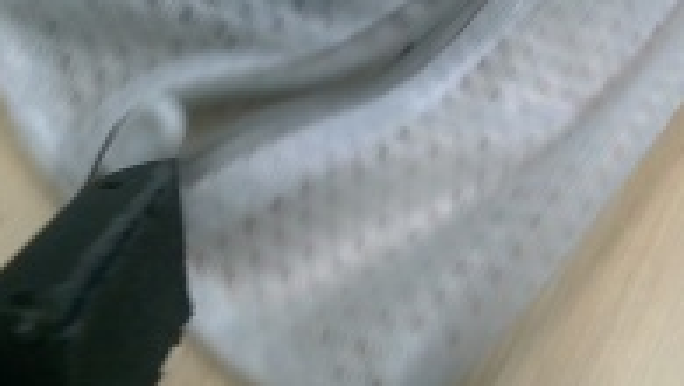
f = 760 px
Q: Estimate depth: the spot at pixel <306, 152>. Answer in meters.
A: 0.164 meters.
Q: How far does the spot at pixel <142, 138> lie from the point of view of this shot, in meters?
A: 0.160 meters.
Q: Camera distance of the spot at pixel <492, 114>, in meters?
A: 0.173 meters.
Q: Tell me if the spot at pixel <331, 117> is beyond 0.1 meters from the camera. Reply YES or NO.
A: YES.
